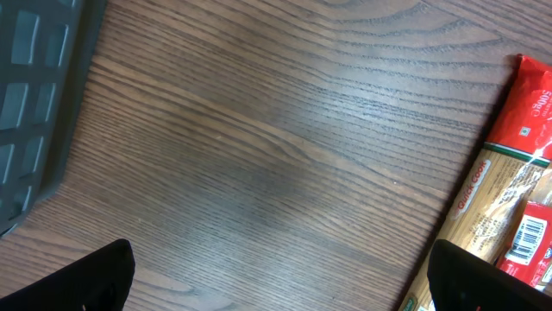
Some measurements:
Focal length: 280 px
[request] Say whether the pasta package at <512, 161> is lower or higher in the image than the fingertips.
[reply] higher
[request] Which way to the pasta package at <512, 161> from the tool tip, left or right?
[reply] right
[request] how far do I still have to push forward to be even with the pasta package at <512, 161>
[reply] 102mm
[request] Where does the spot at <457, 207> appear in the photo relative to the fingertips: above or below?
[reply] above
